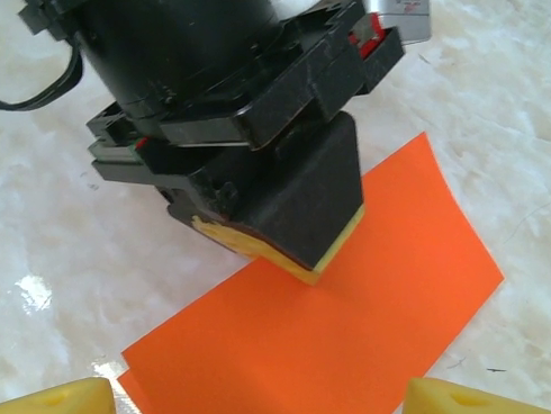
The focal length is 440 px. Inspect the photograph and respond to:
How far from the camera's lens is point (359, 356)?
0.695 feet

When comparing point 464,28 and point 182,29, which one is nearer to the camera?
point 182,29

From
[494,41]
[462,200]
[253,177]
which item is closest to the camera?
[253,177]

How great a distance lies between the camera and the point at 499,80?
366 millimetres

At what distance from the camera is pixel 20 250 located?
20.9cm

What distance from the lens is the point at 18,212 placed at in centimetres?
21.9

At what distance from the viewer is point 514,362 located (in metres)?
0.235

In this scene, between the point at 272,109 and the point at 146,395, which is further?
the point at 146,395

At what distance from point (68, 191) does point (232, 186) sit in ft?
0.457

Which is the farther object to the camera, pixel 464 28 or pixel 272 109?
pixel 464 28

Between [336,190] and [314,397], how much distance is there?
0.339 ft

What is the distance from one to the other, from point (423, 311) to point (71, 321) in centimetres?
17.6

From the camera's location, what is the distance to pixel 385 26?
0.161 m

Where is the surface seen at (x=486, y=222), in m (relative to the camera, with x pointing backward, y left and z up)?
(-0.282, -0.132, -0.010)

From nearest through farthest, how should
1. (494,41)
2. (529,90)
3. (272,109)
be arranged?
(272,109) < (529,90) < (494,41)

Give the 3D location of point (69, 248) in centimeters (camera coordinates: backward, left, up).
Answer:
(-21.5, 10.3, -2.1)

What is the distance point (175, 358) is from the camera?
0.190 meters

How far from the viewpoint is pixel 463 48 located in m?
0.379

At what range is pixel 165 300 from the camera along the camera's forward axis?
0.212 meters

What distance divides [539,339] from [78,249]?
253 millimetres

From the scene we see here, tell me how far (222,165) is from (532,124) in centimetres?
30.5

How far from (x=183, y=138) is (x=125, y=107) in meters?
0.023

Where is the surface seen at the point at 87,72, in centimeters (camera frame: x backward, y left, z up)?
(-27.8, 11.9, 8.5)
